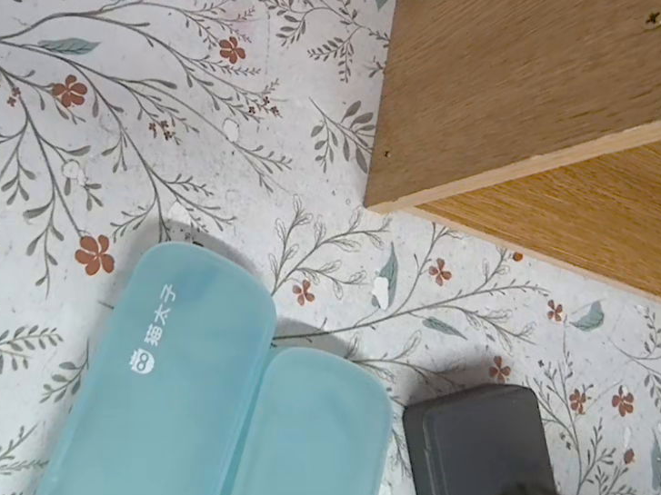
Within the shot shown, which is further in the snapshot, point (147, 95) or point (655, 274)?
point (655, 274)

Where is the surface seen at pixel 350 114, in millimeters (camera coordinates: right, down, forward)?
(8, -73, 350)

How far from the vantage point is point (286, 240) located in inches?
12.71

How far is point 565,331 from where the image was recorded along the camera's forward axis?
399 mm

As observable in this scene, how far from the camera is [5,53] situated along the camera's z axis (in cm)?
26.3

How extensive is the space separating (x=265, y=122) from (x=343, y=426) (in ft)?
0.492

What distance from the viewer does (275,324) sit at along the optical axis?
30.2cm

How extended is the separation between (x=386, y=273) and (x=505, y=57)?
12.6 centimetres

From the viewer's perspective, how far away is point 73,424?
263mm

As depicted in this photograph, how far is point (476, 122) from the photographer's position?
28.3 centimetres

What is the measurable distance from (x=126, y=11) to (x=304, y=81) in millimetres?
104

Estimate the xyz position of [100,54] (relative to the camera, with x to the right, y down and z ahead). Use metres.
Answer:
(-0.116, -0.091, 0.284)

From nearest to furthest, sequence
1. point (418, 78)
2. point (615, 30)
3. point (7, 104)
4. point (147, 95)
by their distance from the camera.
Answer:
1. point (615, 30)
2. point (7, 104)
3. point (147, 95)
4. point (418, 78)

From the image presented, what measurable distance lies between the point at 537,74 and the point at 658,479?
0.903 ft

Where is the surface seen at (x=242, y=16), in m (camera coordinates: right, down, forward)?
(-0.051, -0.121, 0.324)

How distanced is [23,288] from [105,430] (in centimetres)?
7.0

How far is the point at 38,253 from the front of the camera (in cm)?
26.5

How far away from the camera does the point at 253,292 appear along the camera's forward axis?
11.66 inches

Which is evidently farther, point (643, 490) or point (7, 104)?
point (643, 490)

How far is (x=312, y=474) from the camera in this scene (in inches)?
12.09

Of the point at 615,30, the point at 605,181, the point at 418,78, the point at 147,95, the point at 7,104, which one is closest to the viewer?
the point at 615,30

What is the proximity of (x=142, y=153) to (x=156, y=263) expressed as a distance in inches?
2.05

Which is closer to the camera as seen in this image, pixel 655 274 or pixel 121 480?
pixel 121 480
